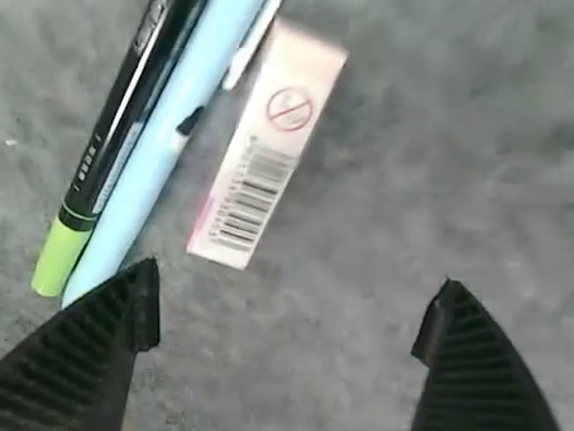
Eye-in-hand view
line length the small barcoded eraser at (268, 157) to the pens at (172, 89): 0.03 metres.
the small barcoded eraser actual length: 0.06 metres.
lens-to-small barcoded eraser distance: 0.13 metres.
